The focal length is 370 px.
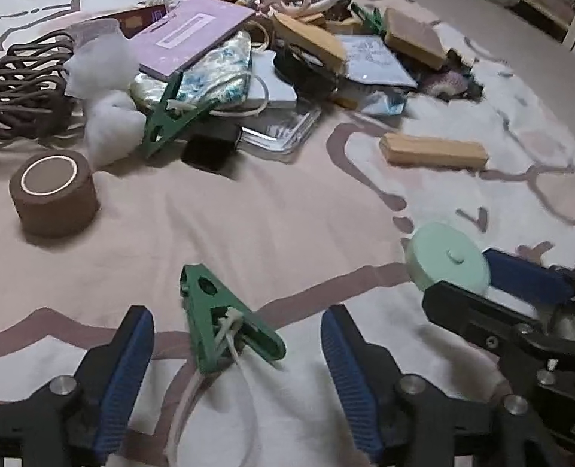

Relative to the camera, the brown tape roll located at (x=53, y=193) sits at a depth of 13.9 cm.
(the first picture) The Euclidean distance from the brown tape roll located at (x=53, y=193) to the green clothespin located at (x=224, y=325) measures 9.6 cm.
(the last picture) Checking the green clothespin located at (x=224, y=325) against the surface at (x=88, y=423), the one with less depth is the surface at (x=88, y=423).
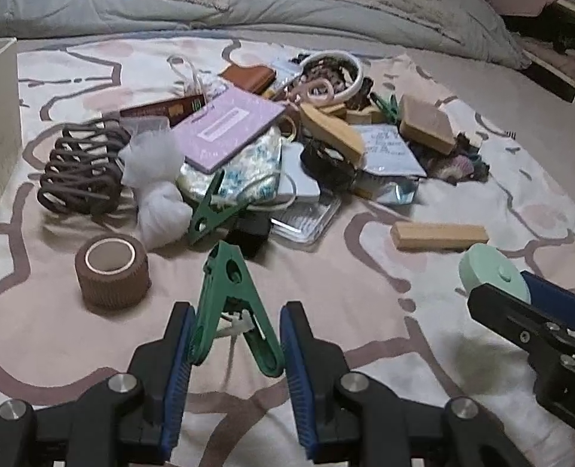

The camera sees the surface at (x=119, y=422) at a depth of 6.6 cm.
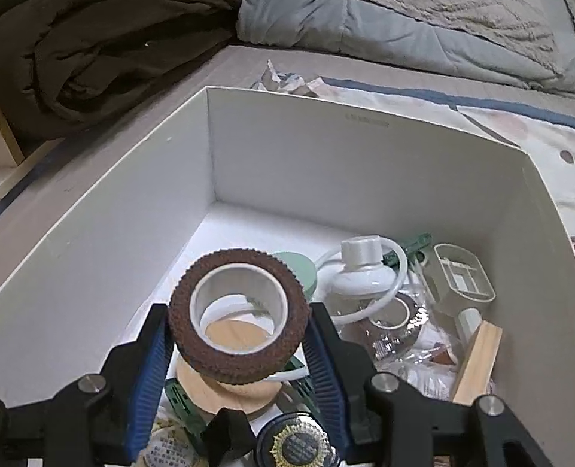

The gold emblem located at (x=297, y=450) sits 17.2 cm from the camera.
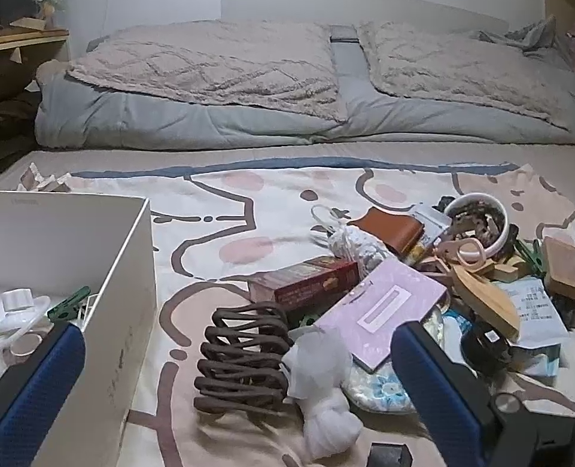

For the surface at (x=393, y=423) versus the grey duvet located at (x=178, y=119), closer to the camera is the surface at (x=393, y=423).
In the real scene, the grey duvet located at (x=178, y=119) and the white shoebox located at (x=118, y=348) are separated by 66.8 cm, point to point.
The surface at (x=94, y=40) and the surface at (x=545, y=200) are 135.7 cm apart.
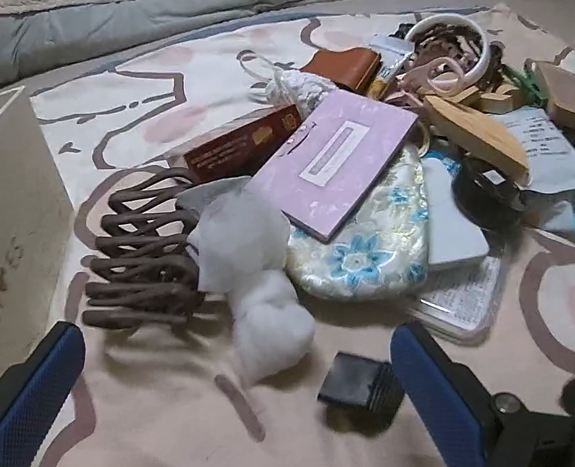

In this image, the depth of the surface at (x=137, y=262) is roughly 16.4 cm.
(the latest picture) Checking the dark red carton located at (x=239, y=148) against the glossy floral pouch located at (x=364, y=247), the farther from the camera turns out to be the dark red carton.
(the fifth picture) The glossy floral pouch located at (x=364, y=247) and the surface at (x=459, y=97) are 17.1 cm apart.
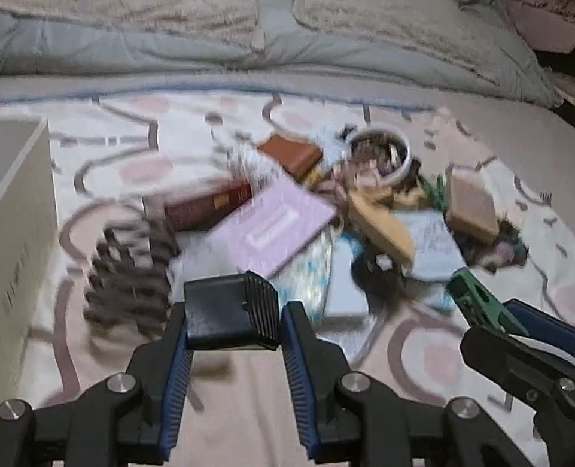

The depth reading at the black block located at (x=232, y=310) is 10.6 cm.
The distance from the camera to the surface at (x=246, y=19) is 76.5 cm.
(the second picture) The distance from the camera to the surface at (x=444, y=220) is 31.8 cm.
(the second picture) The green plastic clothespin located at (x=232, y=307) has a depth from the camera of 11.8 cm.
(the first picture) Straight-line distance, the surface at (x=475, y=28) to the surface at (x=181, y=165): 78.0 cm.
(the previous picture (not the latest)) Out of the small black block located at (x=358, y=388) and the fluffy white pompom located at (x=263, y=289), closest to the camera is the small black block.
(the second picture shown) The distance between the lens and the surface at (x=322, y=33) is 86.6 cm.
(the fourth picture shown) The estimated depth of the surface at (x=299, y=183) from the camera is 54.1 cm.
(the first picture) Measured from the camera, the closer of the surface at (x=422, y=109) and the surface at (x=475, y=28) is the surface at (x=422, y=109).
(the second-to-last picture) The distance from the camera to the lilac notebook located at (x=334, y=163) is 20.1 cm.
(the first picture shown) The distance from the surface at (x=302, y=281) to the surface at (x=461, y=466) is 11.0 cm.
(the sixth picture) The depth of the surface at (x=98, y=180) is 36.6 cm.
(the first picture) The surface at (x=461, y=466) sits 11.8 cm from the camera.
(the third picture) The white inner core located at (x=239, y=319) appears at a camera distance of 25.2 cm.
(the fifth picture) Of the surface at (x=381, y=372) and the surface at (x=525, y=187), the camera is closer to the surface at (x=381, y=372).
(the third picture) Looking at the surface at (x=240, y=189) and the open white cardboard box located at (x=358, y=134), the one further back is the surface at (x=240, y=189).
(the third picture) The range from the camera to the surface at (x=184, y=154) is 26.1 cm.
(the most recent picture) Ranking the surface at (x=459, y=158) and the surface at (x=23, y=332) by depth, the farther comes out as the surface at (x=459, y=158).
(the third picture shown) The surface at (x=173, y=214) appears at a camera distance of 26.7 cm.
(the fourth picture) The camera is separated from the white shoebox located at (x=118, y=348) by 20.3 cm.
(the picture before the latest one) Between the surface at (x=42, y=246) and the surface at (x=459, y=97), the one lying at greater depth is the surface at (x=459, y=97).
